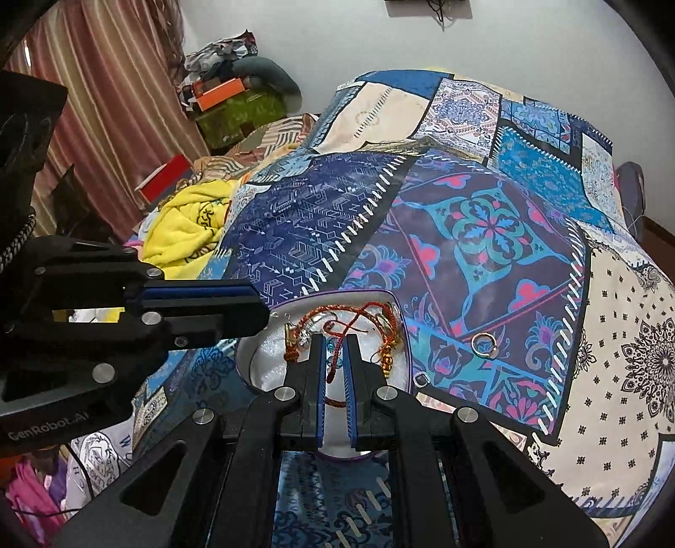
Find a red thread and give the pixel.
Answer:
(334, 366)

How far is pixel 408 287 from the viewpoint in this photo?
18.7 centimetres

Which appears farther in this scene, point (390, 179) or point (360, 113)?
point (360, 113)

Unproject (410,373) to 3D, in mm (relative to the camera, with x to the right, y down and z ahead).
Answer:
(50, 58, 147)

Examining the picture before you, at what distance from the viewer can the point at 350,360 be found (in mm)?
97

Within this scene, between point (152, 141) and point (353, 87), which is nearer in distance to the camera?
point (353, 87)

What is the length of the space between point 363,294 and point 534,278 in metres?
0.139

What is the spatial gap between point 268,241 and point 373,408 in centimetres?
20.9

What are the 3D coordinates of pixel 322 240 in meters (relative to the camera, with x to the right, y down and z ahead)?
(-0.005, -0.033, 0.225)

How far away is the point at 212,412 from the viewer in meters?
0.065

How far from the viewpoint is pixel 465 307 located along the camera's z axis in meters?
0.168

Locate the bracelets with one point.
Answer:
(382, 320)

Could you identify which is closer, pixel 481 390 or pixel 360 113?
pixel 481 390

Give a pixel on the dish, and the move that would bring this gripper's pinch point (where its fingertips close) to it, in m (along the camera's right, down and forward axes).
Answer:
[270,352], offset (-0.035, 0.006, 0.016)

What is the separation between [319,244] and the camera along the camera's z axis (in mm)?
223

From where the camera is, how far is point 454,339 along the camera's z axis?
0.522 ft

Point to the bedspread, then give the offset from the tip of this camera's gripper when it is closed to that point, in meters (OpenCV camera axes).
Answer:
(295, 236), offset (-0.032, -0.076, 0.107)

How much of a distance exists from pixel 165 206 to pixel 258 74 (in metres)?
1.263

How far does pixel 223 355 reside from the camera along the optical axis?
178 millimetres

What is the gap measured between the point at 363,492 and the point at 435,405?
2.67 inches

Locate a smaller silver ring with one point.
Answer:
[420, 380]

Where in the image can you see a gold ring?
(484,343)

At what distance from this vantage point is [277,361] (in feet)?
0.471
